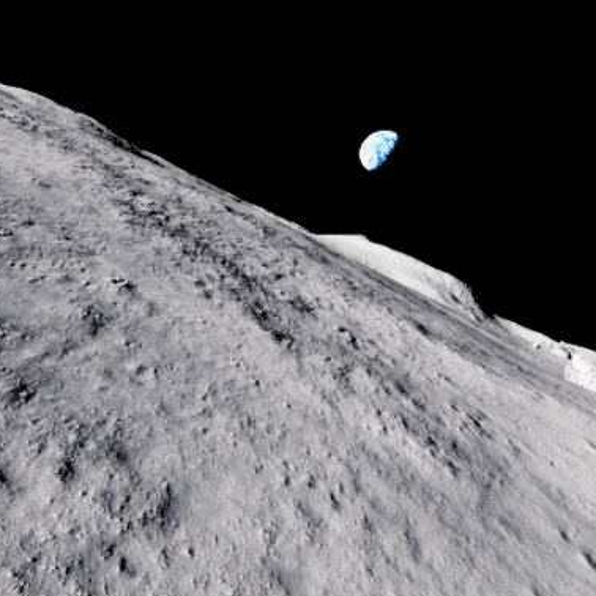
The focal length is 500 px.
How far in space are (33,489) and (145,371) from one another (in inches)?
211

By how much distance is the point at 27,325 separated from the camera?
13.7m

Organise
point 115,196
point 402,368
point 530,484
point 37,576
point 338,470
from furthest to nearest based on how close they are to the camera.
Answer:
point 115,196, point 402,368, point 530,484, point 338,470, point 37,576

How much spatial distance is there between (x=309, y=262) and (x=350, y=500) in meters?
39.4

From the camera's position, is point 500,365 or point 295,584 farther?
point 500,365

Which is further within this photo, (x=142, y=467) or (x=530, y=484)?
(x=530, y=484)

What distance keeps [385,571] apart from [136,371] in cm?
805

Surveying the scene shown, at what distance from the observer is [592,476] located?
19813 millimetres

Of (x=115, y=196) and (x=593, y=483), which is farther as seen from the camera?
(x=115, y=196)

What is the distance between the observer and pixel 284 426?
14.2 m

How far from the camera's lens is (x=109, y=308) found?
55.1 ft

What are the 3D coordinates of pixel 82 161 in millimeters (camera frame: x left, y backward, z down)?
(17330, -43962, -10921)

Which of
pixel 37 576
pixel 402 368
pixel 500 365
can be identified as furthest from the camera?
pixel 500 365

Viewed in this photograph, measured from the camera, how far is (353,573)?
385 inches

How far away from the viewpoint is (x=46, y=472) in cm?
926

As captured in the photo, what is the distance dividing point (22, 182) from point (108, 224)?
463cm

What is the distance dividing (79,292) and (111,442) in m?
7.64

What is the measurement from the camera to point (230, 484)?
10919mm

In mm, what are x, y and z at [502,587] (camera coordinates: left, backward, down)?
(-4805, -11021, 6814)

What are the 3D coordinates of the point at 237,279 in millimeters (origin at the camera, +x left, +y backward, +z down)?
(3134, -27709, -855)

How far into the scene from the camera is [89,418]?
11137 millimetres

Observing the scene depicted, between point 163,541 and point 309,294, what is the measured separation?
24.8 meters

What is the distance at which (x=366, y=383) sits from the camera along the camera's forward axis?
20283mm
